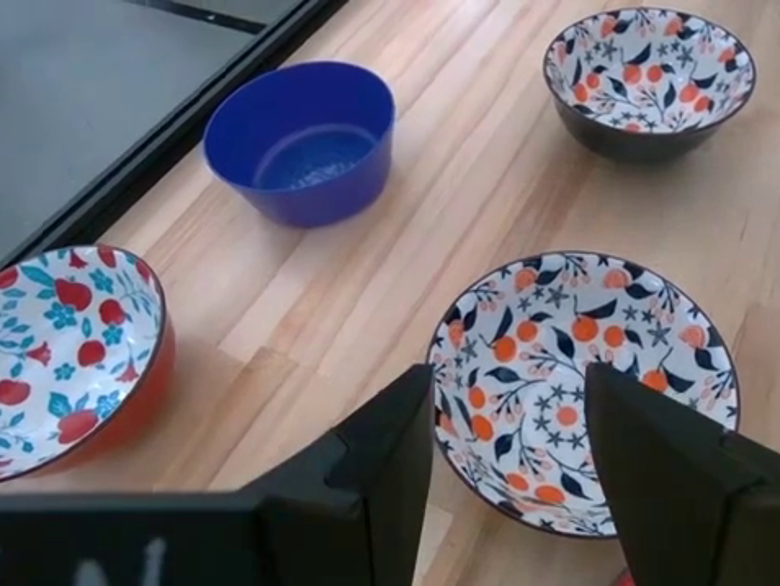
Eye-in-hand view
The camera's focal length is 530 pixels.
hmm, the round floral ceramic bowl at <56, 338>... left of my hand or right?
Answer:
Left.
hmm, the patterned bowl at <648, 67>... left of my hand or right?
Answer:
Right.
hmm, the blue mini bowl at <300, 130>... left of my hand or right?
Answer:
Left.
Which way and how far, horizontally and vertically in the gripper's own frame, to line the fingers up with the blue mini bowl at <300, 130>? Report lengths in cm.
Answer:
Left: 12.9cm, then up: 4.1cm.
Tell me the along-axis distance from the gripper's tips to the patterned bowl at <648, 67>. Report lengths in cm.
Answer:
29.0cm.
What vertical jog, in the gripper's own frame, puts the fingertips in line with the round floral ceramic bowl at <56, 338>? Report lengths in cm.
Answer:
Down: 6.1cm.
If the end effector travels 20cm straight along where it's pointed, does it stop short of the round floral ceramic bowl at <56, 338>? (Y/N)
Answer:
N.
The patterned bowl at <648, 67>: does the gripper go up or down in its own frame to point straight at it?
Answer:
Up.
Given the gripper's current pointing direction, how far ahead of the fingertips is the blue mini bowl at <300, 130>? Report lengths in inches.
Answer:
11.7in.
